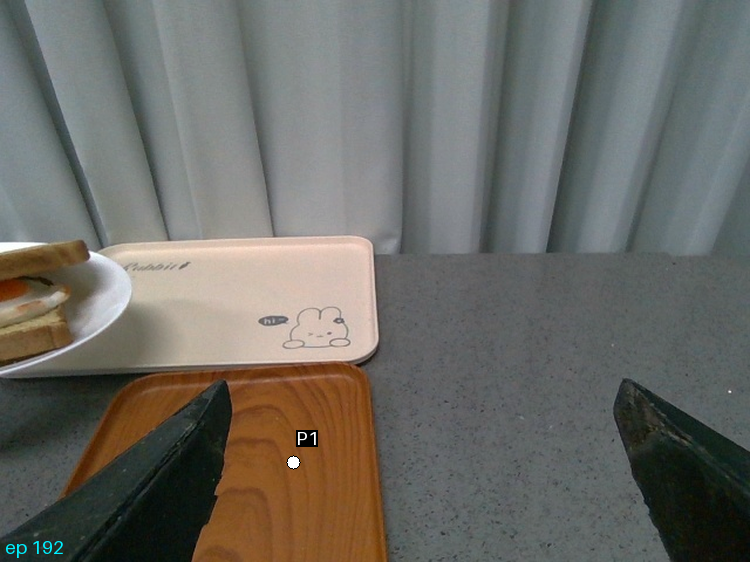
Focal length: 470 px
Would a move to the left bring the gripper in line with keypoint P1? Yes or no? Yes
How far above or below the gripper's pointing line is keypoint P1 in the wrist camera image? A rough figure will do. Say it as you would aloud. Twenty-two centimetres down
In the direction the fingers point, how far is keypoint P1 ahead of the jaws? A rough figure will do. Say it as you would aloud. Sixteen centimetres
